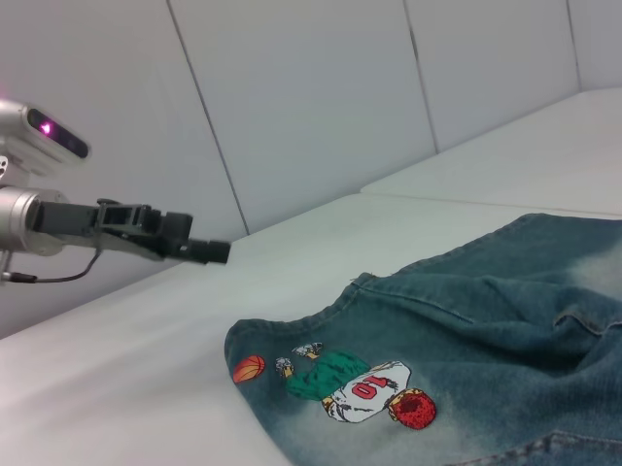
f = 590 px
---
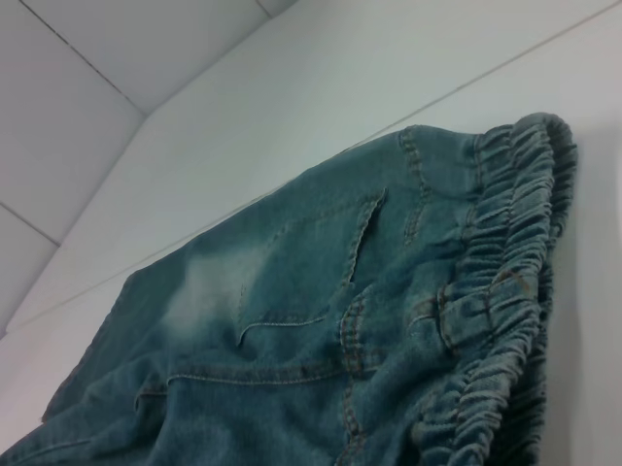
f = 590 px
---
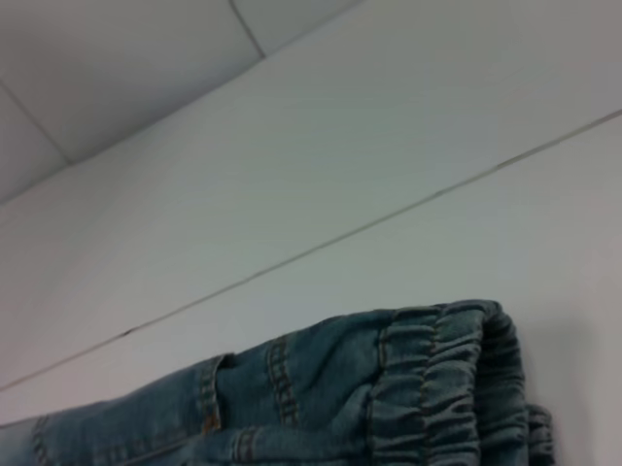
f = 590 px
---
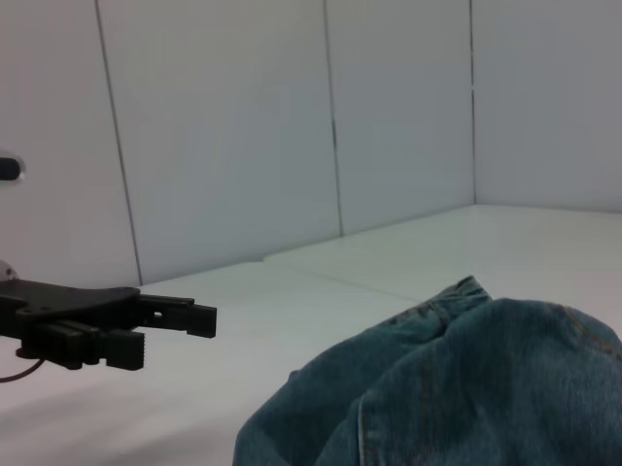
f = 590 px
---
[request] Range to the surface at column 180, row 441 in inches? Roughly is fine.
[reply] Approx. 17 in
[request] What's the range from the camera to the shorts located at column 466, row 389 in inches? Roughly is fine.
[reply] Approx. 13 in
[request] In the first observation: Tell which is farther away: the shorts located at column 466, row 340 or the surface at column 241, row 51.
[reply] The surface at column 241, row 51
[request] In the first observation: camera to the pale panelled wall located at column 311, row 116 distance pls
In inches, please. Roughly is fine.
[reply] Approx. 38 in
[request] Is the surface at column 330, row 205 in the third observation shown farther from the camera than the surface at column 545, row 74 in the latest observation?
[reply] No
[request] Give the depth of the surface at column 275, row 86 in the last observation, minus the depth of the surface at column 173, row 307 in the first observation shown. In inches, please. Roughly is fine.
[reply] 11 in
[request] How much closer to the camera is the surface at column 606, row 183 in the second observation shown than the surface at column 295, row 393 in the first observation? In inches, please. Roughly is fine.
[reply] 5 in
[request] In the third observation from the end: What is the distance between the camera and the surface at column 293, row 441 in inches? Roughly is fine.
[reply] Approx. 12 in
